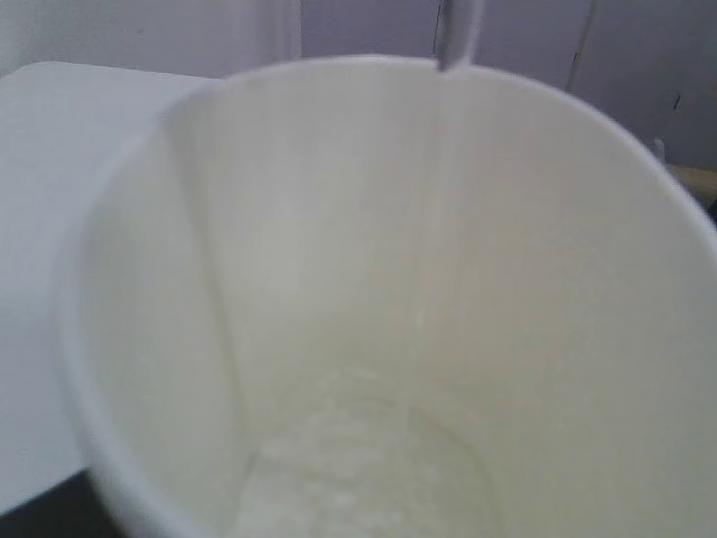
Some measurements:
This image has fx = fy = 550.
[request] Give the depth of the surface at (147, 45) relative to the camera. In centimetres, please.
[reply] 79 centimetres
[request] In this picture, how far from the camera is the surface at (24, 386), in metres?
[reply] 0.28 metres
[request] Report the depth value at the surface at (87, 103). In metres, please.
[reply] 0.54 metres
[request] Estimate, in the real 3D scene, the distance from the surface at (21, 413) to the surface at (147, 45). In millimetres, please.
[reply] 657 millimetres
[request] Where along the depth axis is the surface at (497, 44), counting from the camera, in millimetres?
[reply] 1364 millimetres
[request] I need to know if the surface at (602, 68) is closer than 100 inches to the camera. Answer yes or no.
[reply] Yes
